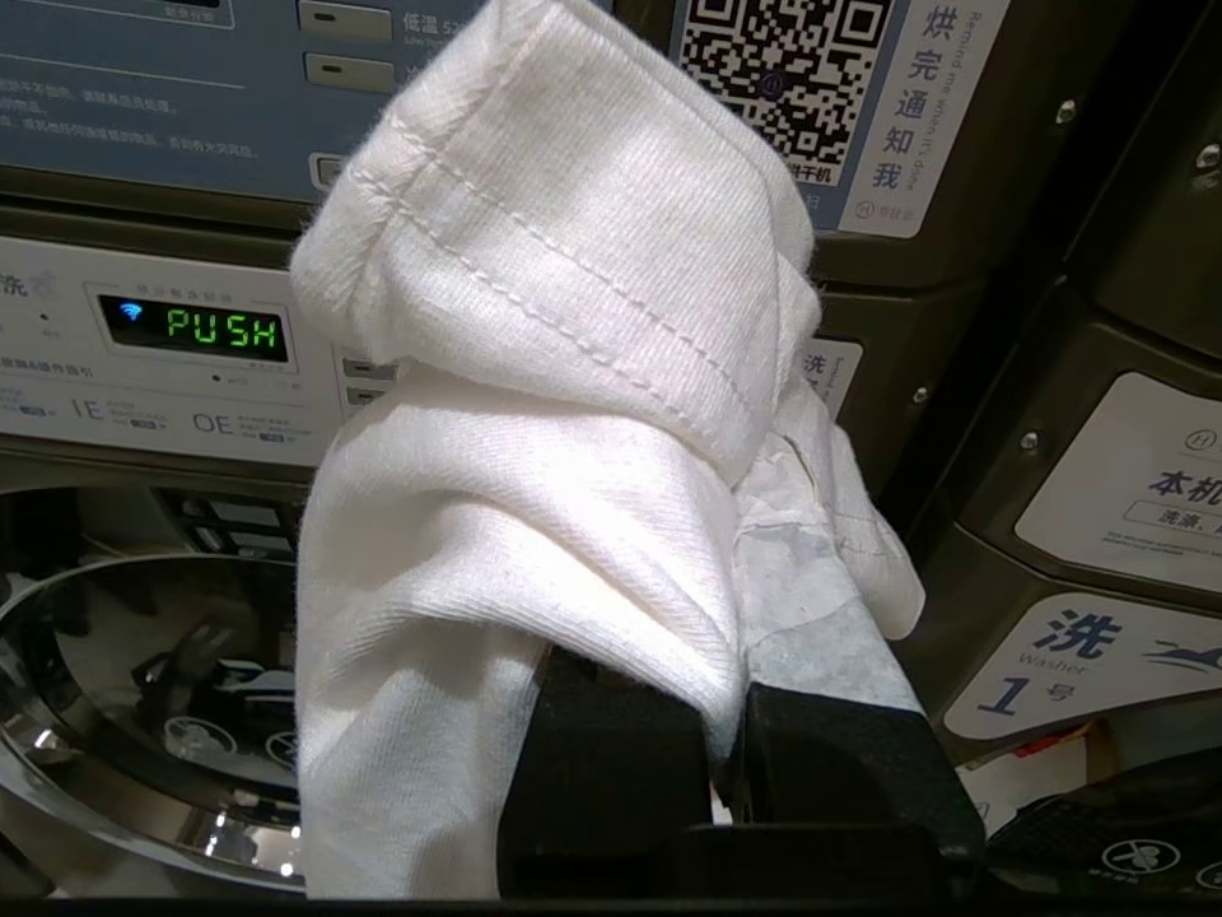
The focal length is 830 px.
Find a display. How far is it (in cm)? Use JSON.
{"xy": [167, 326], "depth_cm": 32.5}
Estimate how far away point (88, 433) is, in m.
0.366
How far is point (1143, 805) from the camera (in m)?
0.567
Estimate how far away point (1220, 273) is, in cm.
29.7
